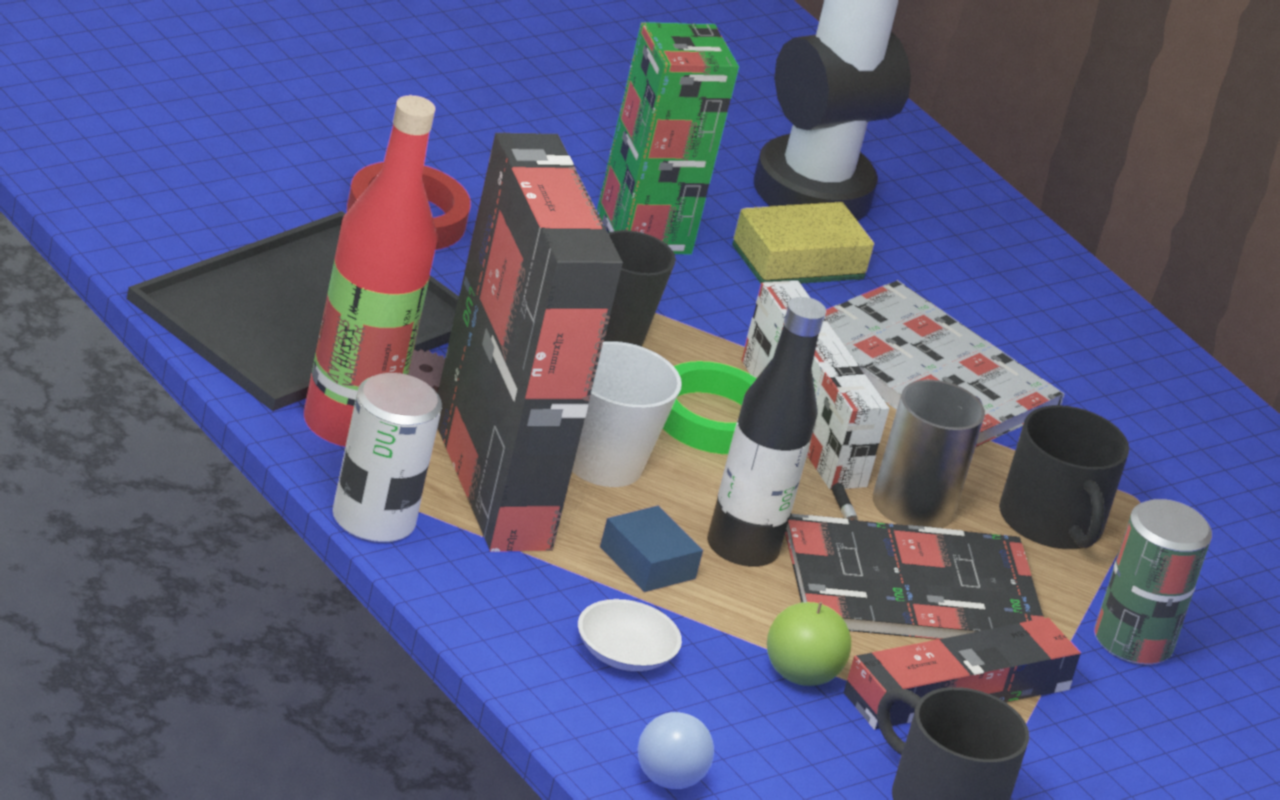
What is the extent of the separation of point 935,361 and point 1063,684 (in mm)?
429

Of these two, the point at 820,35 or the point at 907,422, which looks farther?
the point at 820,35

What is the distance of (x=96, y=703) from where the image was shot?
15.562 feet

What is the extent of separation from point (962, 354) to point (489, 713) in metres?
0.700

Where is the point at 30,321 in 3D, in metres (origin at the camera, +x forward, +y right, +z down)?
(5.272, -0.676, -0.087)

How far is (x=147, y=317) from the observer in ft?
12.829

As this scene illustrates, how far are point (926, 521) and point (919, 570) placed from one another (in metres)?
0.077

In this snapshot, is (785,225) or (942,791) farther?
(785,225)

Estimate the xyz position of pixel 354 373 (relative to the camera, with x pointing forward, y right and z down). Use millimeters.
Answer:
(3777, -227, -21)

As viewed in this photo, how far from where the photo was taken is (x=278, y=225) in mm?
4066

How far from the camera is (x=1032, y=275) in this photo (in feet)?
13.958

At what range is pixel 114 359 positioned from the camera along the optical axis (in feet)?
17.208

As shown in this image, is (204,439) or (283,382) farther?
(204,439)

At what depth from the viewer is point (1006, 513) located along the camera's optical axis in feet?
12.856

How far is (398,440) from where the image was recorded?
3658 millimetres

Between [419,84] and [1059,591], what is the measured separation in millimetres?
833

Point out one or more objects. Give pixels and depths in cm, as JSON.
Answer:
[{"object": "sponge", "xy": [802, 243], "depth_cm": 414.2}, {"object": "bowl", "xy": [629, 634], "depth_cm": 368.0}]

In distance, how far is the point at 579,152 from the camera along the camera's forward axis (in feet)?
14.006
